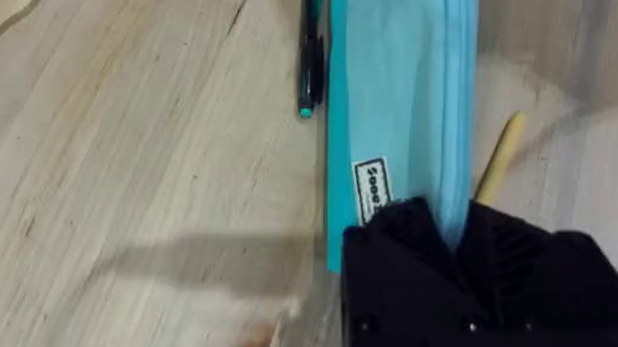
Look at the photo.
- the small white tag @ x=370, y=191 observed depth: 19 cm
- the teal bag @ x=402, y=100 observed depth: 18 cm
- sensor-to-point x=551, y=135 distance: 29 cm
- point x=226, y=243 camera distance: 25 cm
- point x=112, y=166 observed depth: 26 cm
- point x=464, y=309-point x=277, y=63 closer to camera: point x=464, y=309
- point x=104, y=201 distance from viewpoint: 26 cm
